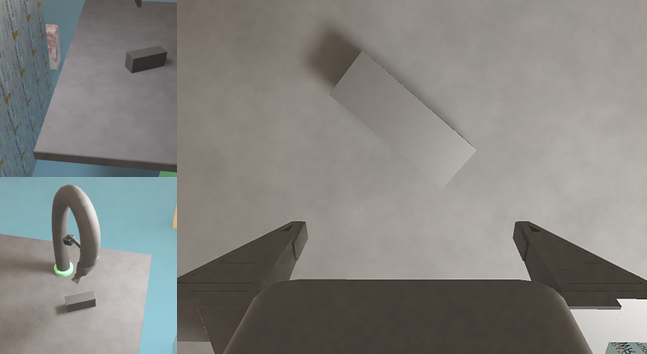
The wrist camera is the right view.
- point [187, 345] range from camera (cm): 39.7
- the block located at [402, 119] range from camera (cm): 27.7
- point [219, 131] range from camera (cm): 33.5
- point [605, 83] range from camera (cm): 31.9
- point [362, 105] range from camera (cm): 27.5
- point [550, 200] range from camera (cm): 34.8
